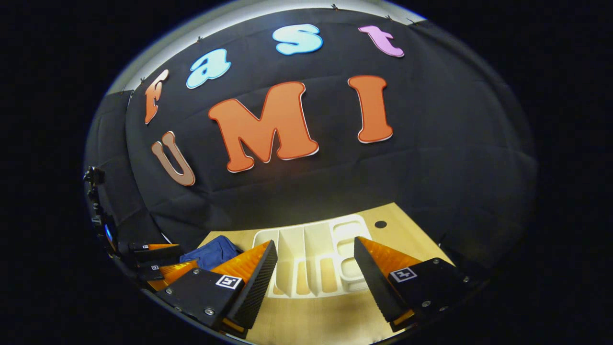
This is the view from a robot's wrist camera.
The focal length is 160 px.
1. Find the distance between the surface at (313, 253) and the camera. In centimetres, please. Roughly is fine.
47 centimeters
2. Measure the surface at (371, 218) to the surface at (289, 86), straight line. In centimetres, please. Roughly is fine.
69 centimeters
3. How much larger is the depth of the surface at (367, 151) than that of the cutlery tray at (311, 239) (centimetres)? Roughly is fine.
10 centimeters
4. What's the z-distance of the bag at (213, 251) from the camera (centimetres)? Roughly is fine.
45 centimeters
5. When you look at this picture and think about how far things are from the camera, which would you say is nearer, the surface at (371, 218) or the surface at (414, 249)?
the surface at (414, 249)
6. What's the camera depth reading for the light wooden table at (412, 239) (centimetres)? Roughly is fine.
44 centimeters
7. What distance is the surface at (289, 86) from the camera at (centimetres)? Roughly is fine.
43 centimeters
8. What's the camera depth reading for the surface at (422, 246) (centimetres)? Roughly is fine.
39 centimeters
